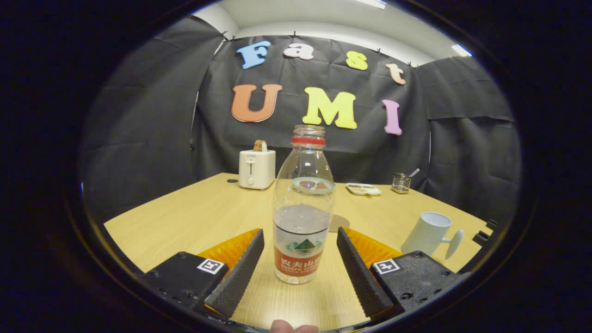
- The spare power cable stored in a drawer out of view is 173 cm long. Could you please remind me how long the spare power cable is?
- 173 cm
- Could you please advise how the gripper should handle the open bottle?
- Grip gently and keep it upright
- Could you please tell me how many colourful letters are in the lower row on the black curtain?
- Three letters
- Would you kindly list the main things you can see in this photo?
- I can see a clear plastic bottle, a white toaster, a pale mug, a small glass container, a table, two gripper jaws and colourful letters on a dark curtain.
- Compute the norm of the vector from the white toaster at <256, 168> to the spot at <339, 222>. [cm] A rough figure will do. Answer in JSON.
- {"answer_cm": 37}
